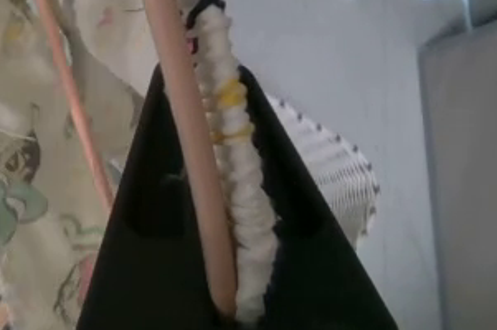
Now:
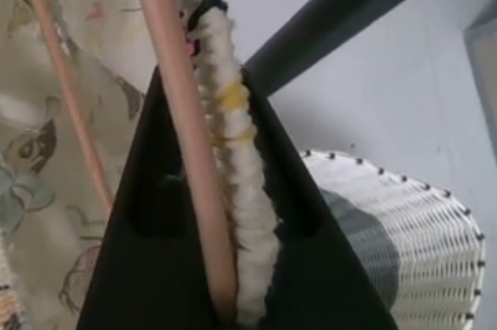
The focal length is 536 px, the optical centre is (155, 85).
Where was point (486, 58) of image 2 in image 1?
[434, 74]
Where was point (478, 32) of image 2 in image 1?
[431, 48]
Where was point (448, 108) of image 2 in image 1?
[392, 113]
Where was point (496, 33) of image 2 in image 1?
[445, 53]
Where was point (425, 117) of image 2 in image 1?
[369, 118]
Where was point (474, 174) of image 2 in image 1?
[406, 175]
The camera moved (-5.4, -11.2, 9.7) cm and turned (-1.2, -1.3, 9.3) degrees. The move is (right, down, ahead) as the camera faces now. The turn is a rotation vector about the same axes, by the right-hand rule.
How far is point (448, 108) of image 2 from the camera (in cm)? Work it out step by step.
Match in image 1: (392, 113)
Lens distortion: small
With the camera's turn undone = (392, 113) rotated by (1.2, 1.3, -9.3) degrees = (407, 62)
Shift in y = 62 - 108 = -46 px
Pixels from centre = 62 - 85 = -23 px
Depth = (focal length * move down - pixels from centre * move ahead) / shift = (536 * (-11.2) - (-23) * 9.7) / (-46) = (-6003.2 - (-223.1)) / (-46) = -5780.1 / (-46) = 125.7 cm
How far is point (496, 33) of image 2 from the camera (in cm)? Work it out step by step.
Match in image 1: (445, 53)
Lens distortion: too large to triangulate
Depth ~ 125.4 cm
